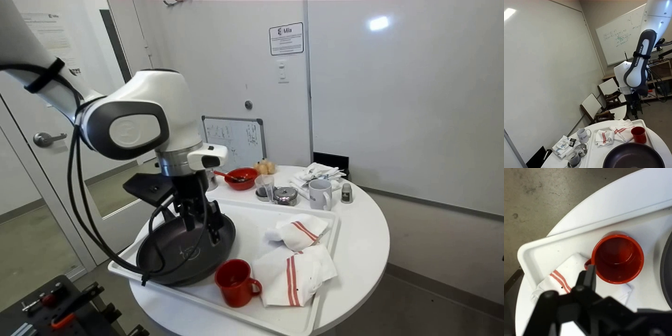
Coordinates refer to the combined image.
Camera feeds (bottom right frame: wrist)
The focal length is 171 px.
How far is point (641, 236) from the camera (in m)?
0.37
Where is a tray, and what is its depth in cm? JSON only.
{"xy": [542, 252], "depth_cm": 39.1}
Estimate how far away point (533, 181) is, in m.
1.08
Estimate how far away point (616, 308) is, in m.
0.09
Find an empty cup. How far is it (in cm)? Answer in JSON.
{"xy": [618, 261], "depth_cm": 38.0}
